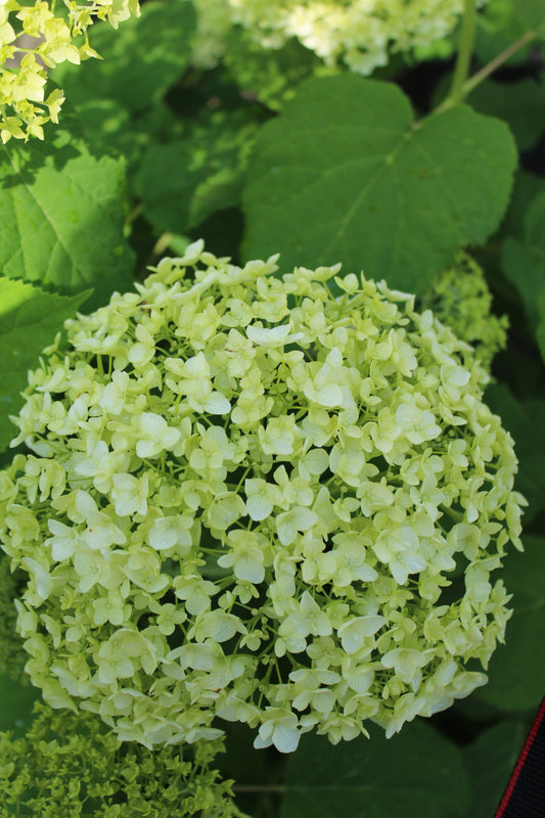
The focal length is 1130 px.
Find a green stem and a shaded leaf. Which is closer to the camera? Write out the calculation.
Green stem: pixel (486, 72), depth: about 54.0 cm
Shaded leaf: pixel (374, 181), depth: about 45.0 cm
Depths: 45.0 < 54.0
Answer: shaded leaf
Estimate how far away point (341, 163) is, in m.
0.454
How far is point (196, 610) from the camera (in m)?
0.334
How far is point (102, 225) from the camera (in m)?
0.411
